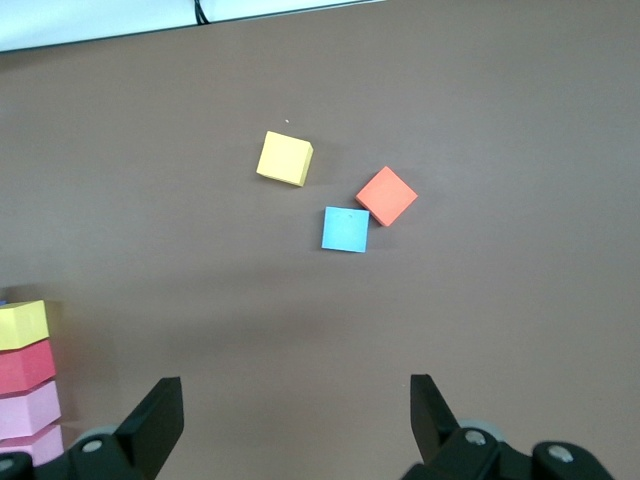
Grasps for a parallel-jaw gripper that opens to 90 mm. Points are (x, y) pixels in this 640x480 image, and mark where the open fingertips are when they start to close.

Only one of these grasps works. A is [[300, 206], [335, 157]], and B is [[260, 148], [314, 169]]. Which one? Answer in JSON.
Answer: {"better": "B", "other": "misses"}

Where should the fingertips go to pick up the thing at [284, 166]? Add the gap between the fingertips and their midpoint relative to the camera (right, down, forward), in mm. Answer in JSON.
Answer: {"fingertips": [[270, 186], [303, 136]], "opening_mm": 89, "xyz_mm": [-52, -118, 572]}

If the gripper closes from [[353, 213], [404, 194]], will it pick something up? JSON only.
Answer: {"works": false, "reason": "finger_hits_object"}

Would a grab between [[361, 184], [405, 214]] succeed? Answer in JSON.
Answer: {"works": true}

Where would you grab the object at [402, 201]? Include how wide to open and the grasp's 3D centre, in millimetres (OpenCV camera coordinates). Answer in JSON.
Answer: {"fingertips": [[364, 178], [404, 217]], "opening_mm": 82, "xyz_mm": [91, -64, 567]}

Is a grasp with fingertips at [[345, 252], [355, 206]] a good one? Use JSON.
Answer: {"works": true}

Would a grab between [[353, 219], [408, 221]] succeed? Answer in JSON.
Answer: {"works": false, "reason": "finger_hits_object"}

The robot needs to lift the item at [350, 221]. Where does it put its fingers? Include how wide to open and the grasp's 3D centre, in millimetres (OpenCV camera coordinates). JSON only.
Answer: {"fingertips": [[318, 226], [372, 232]], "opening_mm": 81, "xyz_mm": [34, -18, 574]}

